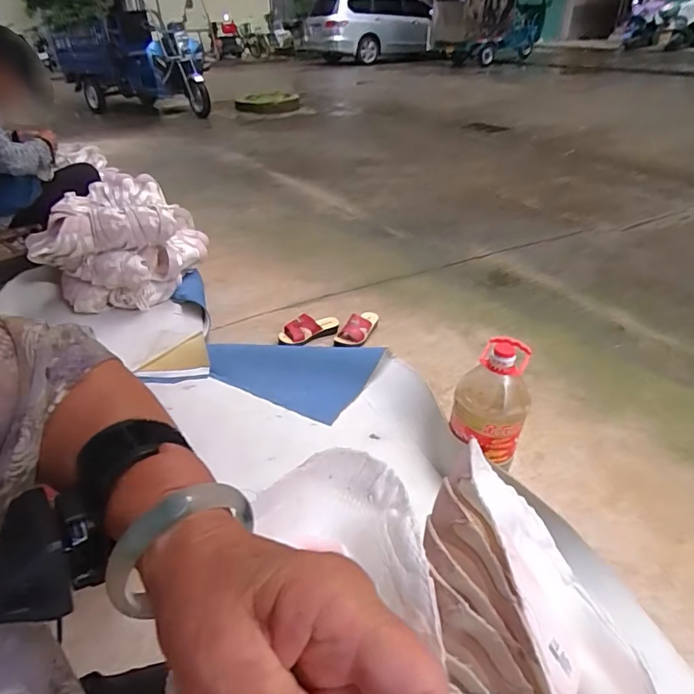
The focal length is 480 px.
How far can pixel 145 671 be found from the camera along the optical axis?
0.411m

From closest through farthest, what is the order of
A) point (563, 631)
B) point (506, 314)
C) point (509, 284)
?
1. point (563, 631)
2. point (506, 314)
3. point (509, 284)

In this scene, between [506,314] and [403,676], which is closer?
[403,676]

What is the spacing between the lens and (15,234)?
1645 millimetres

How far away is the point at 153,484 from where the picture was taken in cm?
20.5

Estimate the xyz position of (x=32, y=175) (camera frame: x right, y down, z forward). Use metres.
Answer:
(-1.083, -0.591, 1.564)

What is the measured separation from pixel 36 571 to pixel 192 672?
91mm

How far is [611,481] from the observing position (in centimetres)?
121.6

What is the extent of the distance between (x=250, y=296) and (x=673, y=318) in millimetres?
1606

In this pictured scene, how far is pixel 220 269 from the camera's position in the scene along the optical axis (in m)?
1.987

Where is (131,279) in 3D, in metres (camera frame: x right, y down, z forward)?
(-0.728, -0.230, 1.575)

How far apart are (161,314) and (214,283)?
11.70 inches

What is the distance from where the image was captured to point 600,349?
169.3 cm

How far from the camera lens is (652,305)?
80.13 inches

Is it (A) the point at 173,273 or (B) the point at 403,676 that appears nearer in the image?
(B) the point at 403,676

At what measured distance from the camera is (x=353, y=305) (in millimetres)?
1834

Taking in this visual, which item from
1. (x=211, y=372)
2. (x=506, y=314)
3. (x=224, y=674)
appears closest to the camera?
(x=224, y=674)

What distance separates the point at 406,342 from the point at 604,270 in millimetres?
1225

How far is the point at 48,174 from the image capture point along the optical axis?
1663 millimetres

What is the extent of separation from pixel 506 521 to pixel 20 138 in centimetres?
188.6

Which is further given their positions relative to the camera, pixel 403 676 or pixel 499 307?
pixel 499 307

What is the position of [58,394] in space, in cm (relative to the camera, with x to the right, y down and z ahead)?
(-16.0, 2.6, 25.8)

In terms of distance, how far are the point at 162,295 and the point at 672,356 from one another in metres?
1.743
